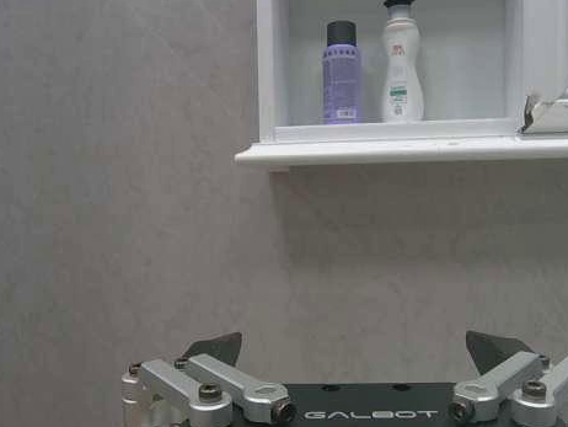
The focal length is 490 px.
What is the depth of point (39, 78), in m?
0.66
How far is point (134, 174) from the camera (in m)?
0.65
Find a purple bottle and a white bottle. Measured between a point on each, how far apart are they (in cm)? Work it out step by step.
Purple bottle: at (341, 73), depth ≈ 55.2 cm
White bottle: at (398, 60), depth ≈ 54.0 cm
Offset across the image ≈ 6.5 cm
Depth offset = 55.2 − 54.0 = 1.2 cm
Distance = √(offset across the image² + depth offset²) = √(6.5² + 1.2²) = 6.6 cm
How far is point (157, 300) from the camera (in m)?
0.66
